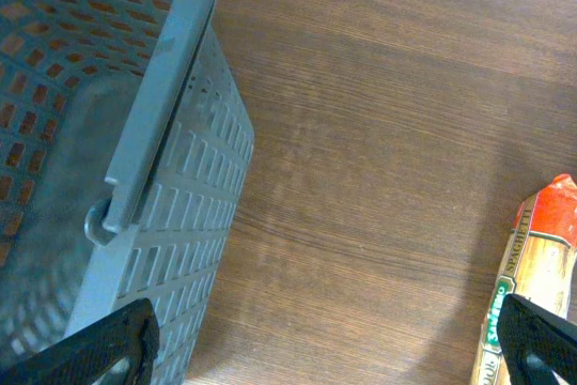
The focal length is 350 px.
Forward distance along the tool axis, fingertips to the grey basket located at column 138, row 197? Give it in metres.
About 0.060 metres along the axis.
The grey basket relative to the end effector axis, up/down, as seen from the wrist camera? Give it in metres.
Move 0.006 metres up.
What's the sideways correction so the jaws line up with the grey basket? Give it in metres.
0.081 metres left, more or less.
